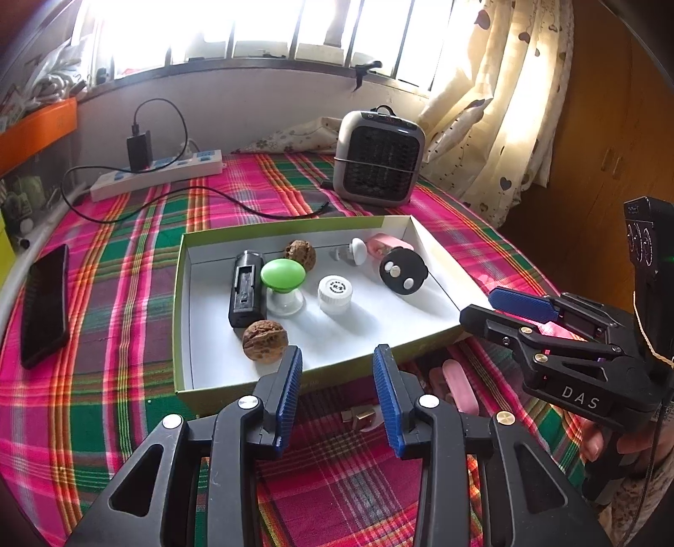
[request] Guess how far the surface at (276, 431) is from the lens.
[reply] Roughly 7.0 centimeters from the viewpoint.
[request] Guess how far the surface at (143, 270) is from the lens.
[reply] Roughly 20.1 centimeters from the viewpoint.
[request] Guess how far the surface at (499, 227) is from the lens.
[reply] Roughly 88.4 centimeters from the viewpoint.
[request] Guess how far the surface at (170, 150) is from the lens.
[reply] Roughly 42.1 centimeters from the viewpoint.
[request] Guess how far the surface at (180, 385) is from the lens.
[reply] Roughly 11.3 centimeters from the viewpoint.
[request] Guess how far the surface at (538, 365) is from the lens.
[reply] Roughly 8.4 centimeters from the viewpoint.
